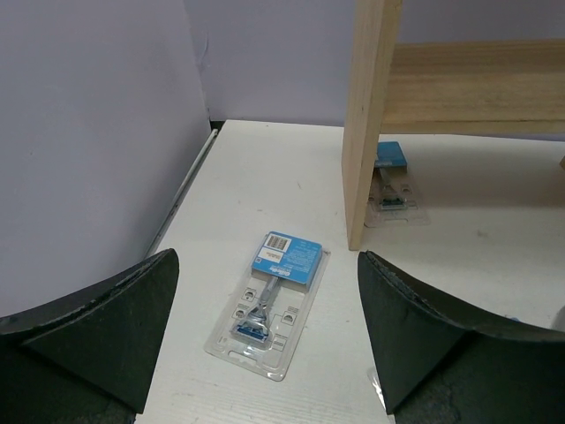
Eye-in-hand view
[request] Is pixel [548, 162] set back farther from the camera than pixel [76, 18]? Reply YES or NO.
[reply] YES
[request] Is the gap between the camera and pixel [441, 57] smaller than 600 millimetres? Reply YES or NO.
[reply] YES
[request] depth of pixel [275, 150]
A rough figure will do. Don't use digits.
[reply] six hundred seventy-nine millimetres
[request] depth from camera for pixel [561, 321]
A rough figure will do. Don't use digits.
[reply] four hundred twelve millimetres
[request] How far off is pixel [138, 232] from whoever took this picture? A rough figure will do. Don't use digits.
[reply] five hundred fifty-five millimetres
